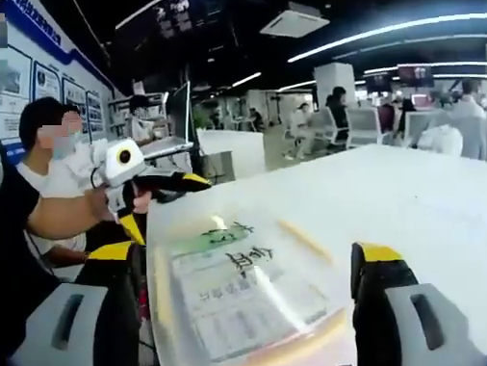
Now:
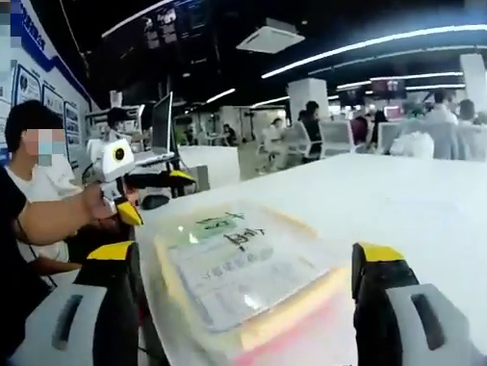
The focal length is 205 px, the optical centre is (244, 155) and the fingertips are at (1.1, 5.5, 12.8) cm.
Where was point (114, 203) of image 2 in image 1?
[117, 214]
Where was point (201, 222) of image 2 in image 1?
[207, 234]
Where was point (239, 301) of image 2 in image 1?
[236, 330]
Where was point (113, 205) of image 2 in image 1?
[116, 216]
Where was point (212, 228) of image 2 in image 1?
[217, 242]
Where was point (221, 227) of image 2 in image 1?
[227, 241]
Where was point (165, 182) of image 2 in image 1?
[177, 184]
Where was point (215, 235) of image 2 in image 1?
[220, 249]
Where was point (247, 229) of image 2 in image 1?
[255, 250]
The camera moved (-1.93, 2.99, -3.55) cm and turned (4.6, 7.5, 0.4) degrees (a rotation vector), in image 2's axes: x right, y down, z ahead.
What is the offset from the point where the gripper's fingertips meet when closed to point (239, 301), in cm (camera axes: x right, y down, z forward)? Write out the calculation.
Same point in image 1: (236, 330)
Lens distortion: too large to triangulate
Estimated depth ~ 15.0 cm
Right of the camera ~ -0.5 cm
Down from the camera ~ 13.2 cm
From the fingertips = (right, down, depth) - fingertips = (-0.5, 13.2, 15.0) - (1.1, 5.5, 12.8) = (-1.6, 7.7, 2.2) cm
Would the fingertips close on that exact spot? no
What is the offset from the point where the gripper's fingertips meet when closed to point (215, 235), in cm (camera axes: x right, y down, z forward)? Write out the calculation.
Same point in image 1: (220, 249)
Lens distortion: too large to triangulate
Estimated depth ~ 23.2 cm
Right of the camera ~ -3.6 cm
Down from the camera ~ 9.7 cm
From the fingertips = (right, down, depth) - fingertips = (-3.6, 9.7, 23.2) - (1.1, 5.5, 12.8) = (-4.7, 4.2, 10.4) cm
Would the fingertips close on that exact spot? no
